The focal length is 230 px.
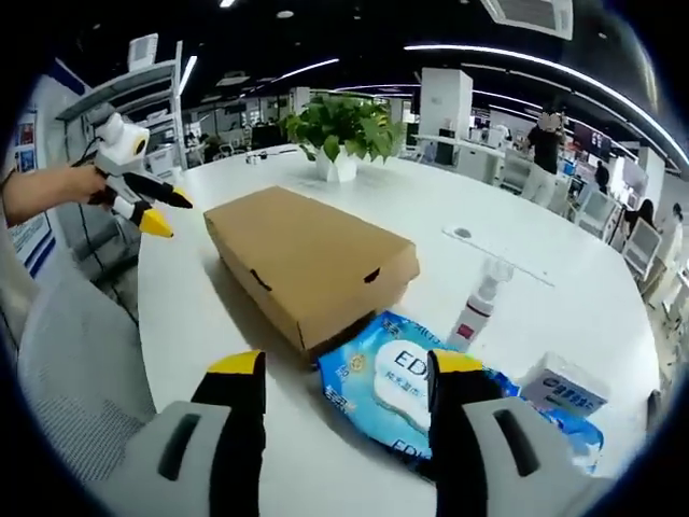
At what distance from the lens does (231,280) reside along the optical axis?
32.5 centimetres

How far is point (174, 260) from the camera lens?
368 millimetres

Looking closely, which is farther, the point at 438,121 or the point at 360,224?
the point at 438,121

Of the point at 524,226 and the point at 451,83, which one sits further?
the point at 451,83

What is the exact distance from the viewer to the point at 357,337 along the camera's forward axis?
198 millimetres

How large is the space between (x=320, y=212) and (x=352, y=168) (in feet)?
1.594

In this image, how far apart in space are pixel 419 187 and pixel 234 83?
6536mm

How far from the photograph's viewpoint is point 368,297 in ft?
0.664

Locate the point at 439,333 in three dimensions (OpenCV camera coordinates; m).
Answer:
(0.114, 0.096, 0.247)

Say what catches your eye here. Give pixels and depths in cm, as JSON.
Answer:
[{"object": "red label", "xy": [465, 332], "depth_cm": 18.7}]

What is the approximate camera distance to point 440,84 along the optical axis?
3.869 m

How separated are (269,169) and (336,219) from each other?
802mm

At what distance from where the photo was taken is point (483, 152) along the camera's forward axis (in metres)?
2.322

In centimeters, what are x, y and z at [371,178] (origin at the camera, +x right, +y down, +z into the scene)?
(9.3, -27.0, 76.8)

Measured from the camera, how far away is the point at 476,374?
7.4 centimetres

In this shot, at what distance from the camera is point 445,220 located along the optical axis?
19.65 inches

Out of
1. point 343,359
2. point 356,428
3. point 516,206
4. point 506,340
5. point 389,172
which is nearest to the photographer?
point 356,428

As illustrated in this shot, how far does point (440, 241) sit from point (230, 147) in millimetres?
5464
